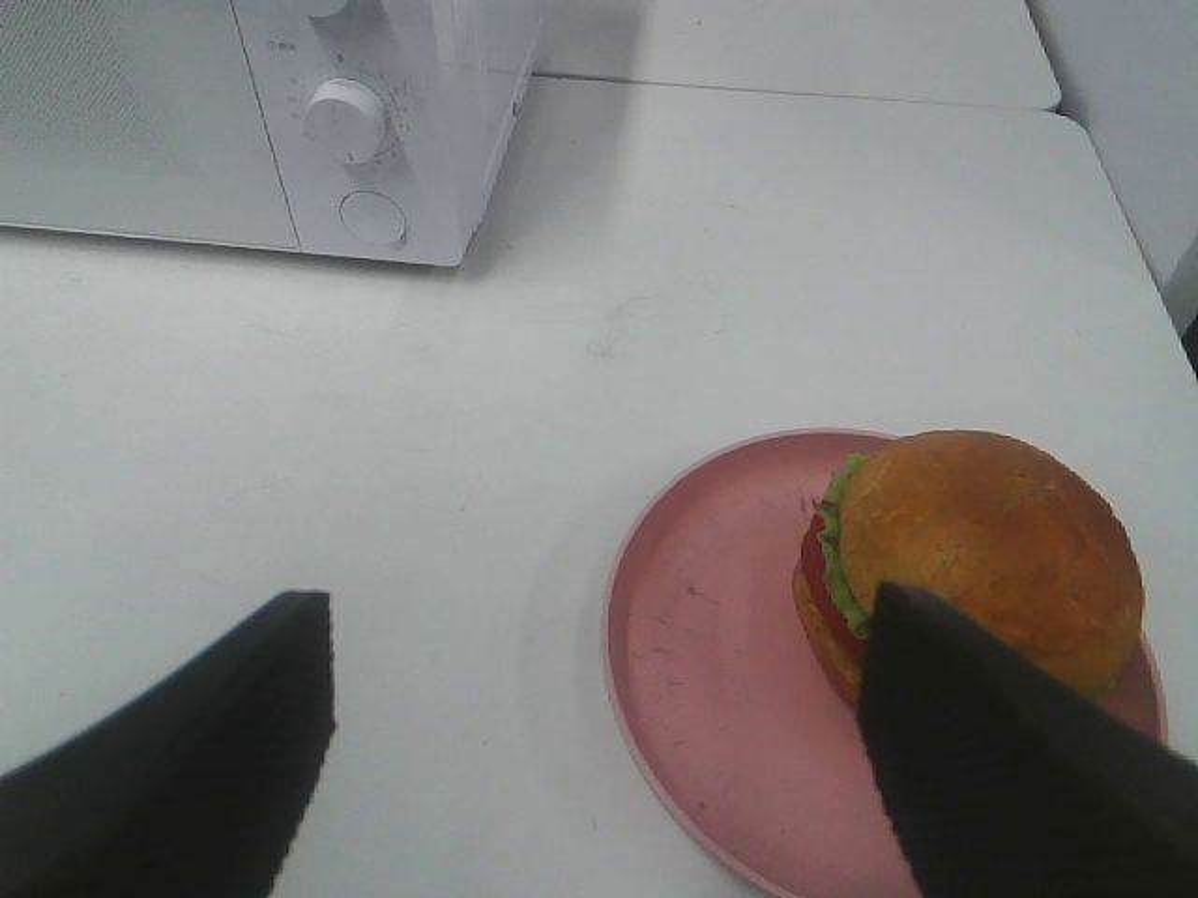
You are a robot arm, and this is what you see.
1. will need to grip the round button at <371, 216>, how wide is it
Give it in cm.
3.6 centimeters
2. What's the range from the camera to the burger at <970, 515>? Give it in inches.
12.4 inches
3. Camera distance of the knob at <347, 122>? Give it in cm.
44.6 centimeters
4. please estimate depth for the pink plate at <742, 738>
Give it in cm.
36.2 centimeters
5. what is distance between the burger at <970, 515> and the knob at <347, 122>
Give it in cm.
32.6 centimeters
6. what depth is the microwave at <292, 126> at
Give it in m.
0.472 meters
